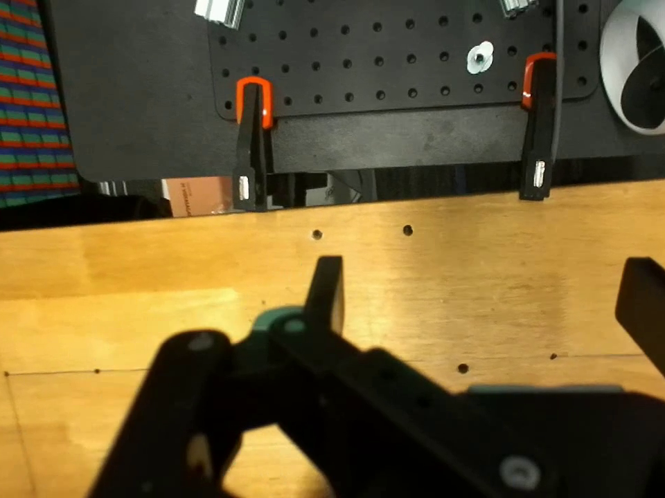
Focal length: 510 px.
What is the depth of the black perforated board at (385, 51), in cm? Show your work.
Actual span: about 30.6 cm
Endpoints: (210, 61), (552, 43)
Apparent span = sqrt((552 - 210)^2 + (61 - 43)^2) = 342 px
Distance = focal length * actual span / apparent span = 510 * 30.6 / 342 = 45.6 cm
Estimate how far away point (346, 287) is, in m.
0.470
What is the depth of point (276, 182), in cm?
49.2
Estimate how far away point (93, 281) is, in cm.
50.6
